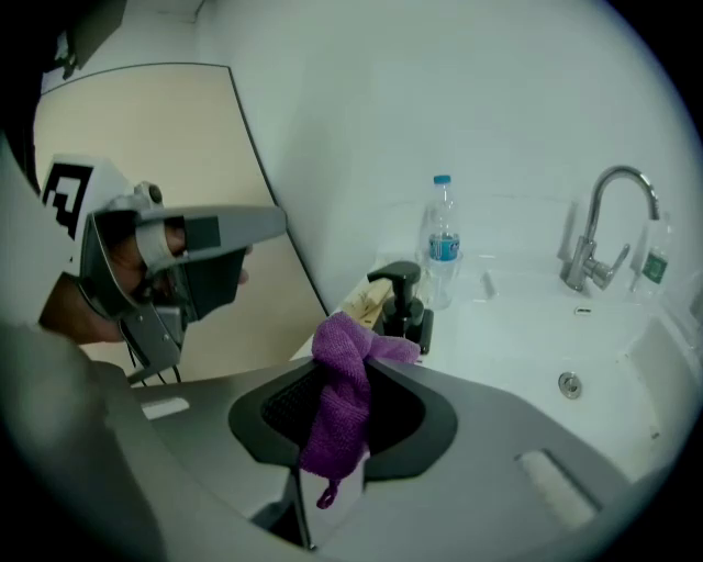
farther target (the soap dispenser at pixel (401,304), the purple cloth at pixel (338,398)):
the soap dispenser
the spot at (376,186) depth (from camera):
38.2cm
Euclidean distance the purple cloth at pixel (338,398) to the soap dispenser at pixel (401,304):
10.5cm
depth to the spot at (443,168):
29.3cm
3D distance between the spot at (405,160) and the spot at (452,266):
25.6cm
real distance the spot at (484,322) to the spot at (443,168):
31.8cm
